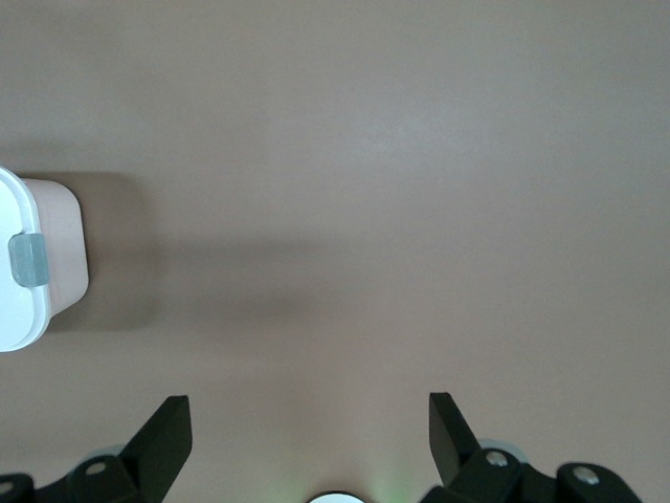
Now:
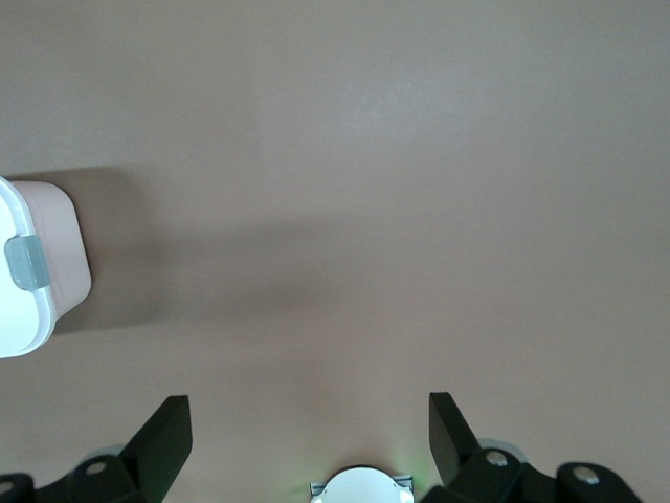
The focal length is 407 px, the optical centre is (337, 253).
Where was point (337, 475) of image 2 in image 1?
[315, 499]
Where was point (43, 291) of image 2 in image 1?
[41, 289]
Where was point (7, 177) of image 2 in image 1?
[19, 174]
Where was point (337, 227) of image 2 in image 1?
[336, 250]
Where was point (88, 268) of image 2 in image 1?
[87, 270]
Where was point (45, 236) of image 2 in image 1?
[49, 235]
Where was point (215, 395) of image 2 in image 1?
[199, 407]
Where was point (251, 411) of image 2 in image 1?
[234, 426]
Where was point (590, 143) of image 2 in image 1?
[587, 189]
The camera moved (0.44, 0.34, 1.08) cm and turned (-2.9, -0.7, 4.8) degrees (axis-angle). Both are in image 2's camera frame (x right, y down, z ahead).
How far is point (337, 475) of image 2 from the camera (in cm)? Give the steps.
Same point in image 1: (315, 499)
Lens distortion: small
With the camera's turn undone = (315, 499) rotated by (2.9, 0.7, -4.8) degrees = (340, 472)
Shift in x = 340 - 337 = 3 px, too small to triangulate
Depth ≈ 72.5 cm
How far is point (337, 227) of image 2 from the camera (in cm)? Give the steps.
Same point in image 1: (336, 250)
Lens distortion: small
With the camera's turn undone = (336, 250) rotated by (2.9, 0.7, -4.8) degrees = (340, 229)
Shift in x = 340 - 337 = 3 px, too small to triangulate
Depth ≈ 62.7 cm
